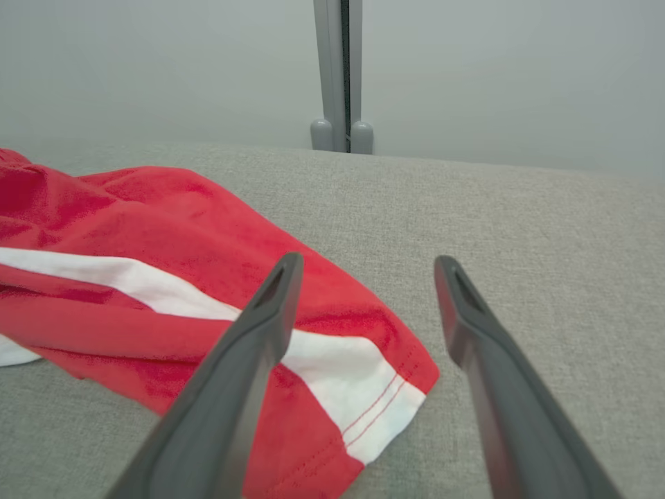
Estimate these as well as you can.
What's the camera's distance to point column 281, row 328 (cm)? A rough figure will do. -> Approximately 9 centimeters.
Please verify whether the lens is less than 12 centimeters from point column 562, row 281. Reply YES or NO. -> NO
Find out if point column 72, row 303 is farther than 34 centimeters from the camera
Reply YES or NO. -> NO
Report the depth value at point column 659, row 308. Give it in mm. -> Close to 179 millimeters.
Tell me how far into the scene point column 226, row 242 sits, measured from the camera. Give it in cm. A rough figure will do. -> Its depth is about 18 centimeters.
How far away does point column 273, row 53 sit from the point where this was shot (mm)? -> Close to 505 millimeters.
